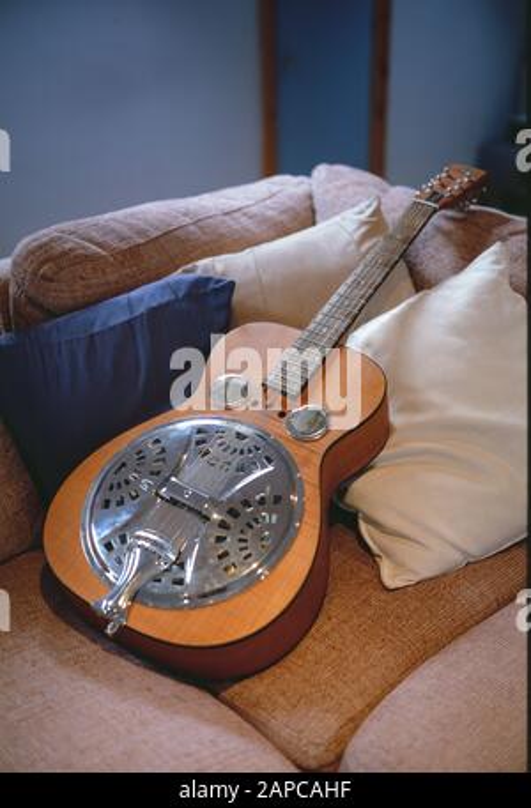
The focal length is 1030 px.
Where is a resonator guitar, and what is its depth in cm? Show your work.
Position in the image: (236, 483)
Edges: (123, 642), (466, 168)
Apparent size = sqrt((466 - 123)^2 + (642 - 168)^2) = 585 px
True size ≈ 77.6 cm
Depth = focal length * true size / apparent size = 1030 * 77.6 / 585 = 136.6 cm
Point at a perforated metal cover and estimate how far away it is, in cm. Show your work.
Position in the image: (213, 480)
Edges: (82, 534), (301, 483)
Apparent size = sqrt((301 - 82)^2 + (534 - 483)^2) = 225 px
True size ≈ 29.8 cm
Depth = focal length * true size / apparent size = 1030 * 29.8 / 225 = 136.4 cm
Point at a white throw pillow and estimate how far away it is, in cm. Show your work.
Position in the image: (307, 269)
Edges: (181, 271), (402, 262)
Apparent size = sqrt((402 - 181)^2 + (271 - 262)^2) = 221 px
True size ≈ 35.0 cm
Depth = focal length * true size / apparent size = 1030 * 35.0 / 221 = 163.1 cm
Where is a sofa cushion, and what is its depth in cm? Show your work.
Position in the image: (365, 647)
Edges: (255, 725), (521, 545)
Apparent size = sqrt((521 - 255)^2 + (725 - 545)^2) = 321 px
True size ≈ 41.2 cm
Depth = focal length * true size / apparent size = 1030 * 41.2 / 321 = 132.2 cm
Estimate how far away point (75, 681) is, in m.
1.293
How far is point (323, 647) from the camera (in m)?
1.323
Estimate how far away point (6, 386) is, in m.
1.470
